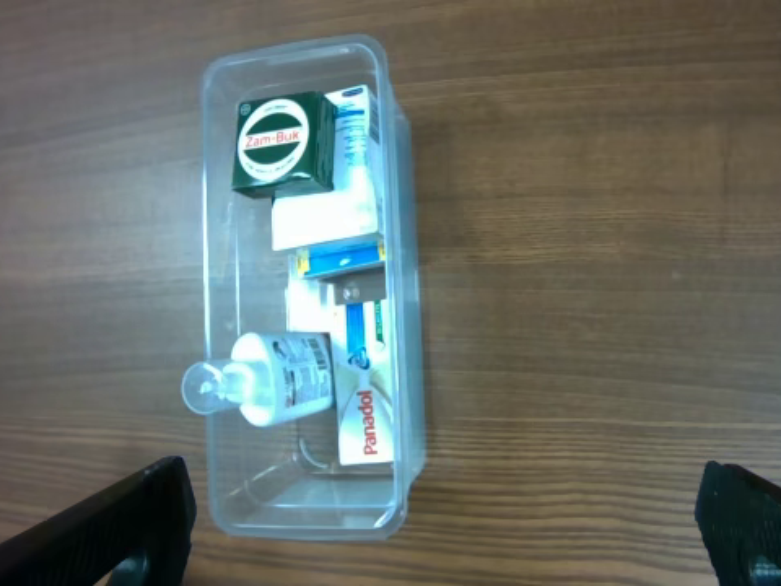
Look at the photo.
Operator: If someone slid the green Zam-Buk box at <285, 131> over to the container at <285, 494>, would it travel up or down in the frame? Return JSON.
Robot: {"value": "down"}
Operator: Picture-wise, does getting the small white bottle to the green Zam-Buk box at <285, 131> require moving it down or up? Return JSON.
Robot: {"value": "up"}
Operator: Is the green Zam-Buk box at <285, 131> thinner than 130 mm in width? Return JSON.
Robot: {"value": true}
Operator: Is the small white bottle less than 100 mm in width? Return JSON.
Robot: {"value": true}
